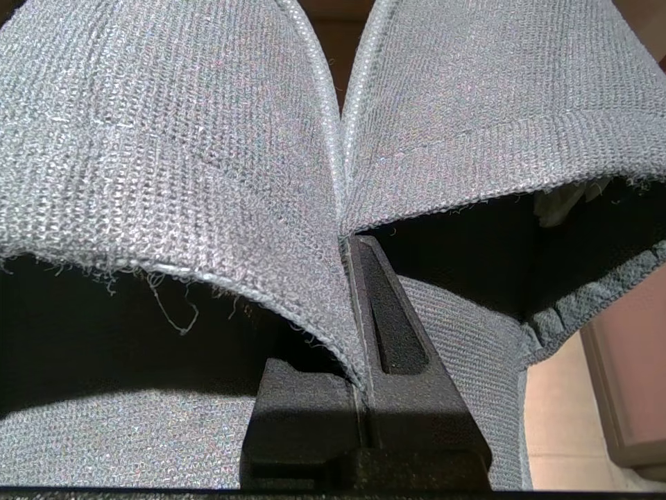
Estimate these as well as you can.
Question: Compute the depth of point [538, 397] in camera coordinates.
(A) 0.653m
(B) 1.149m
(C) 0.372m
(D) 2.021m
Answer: A

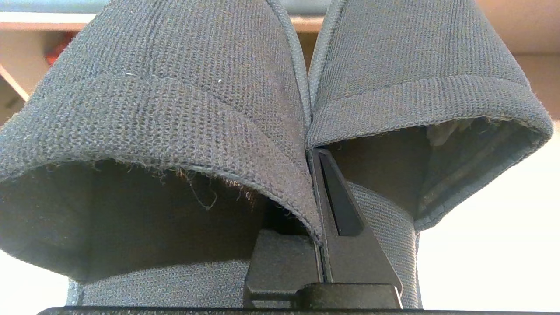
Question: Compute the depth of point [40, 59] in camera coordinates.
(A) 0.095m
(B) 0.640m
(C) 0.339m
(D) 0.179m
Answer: B

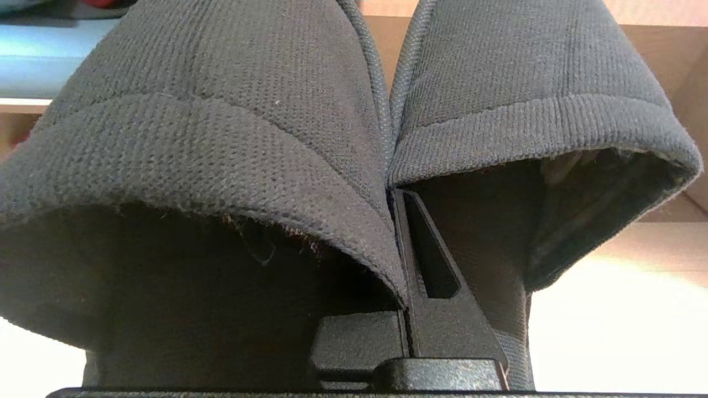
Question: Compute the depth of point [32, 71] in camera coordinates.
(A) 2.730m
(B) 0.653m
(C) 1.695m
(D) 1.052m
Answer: B

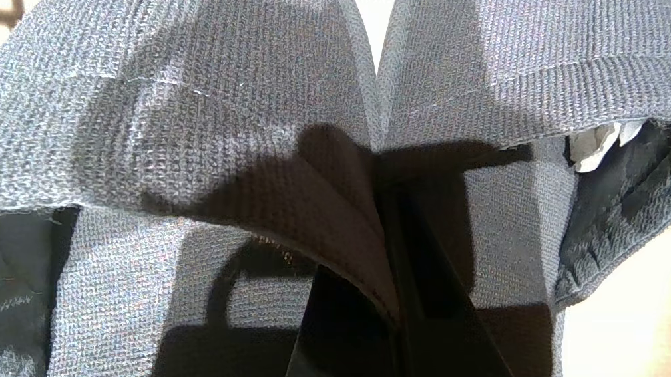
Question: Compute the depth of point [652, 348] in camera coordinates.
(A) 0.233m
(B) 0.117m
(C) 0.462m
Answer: C

